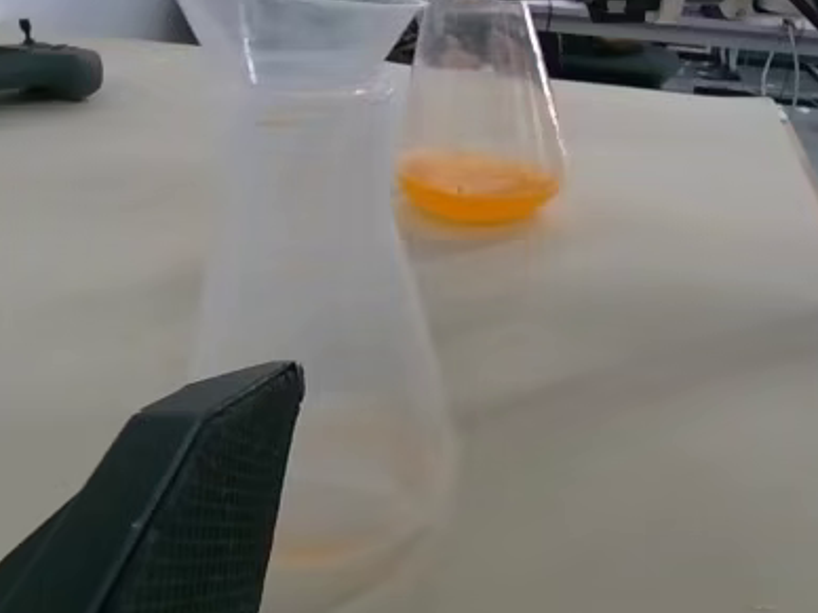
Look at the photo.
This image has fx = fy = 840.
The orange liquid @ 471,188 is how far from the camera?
0.438 meters

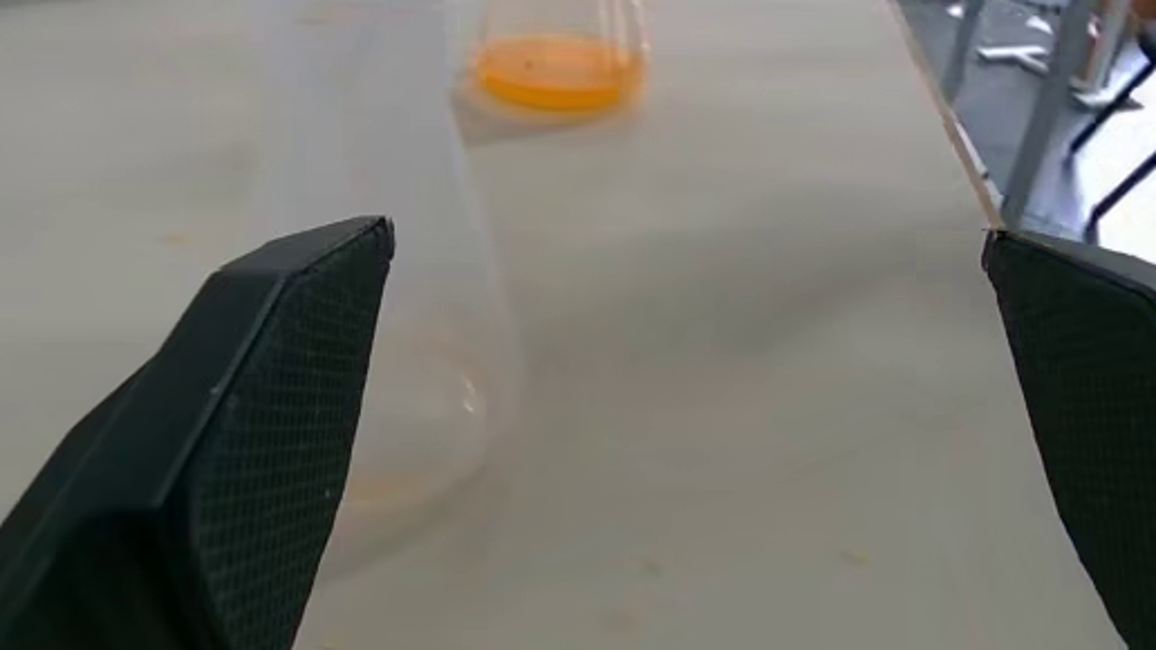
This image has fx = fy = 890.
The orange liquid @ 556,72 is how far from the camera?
0.437 meters

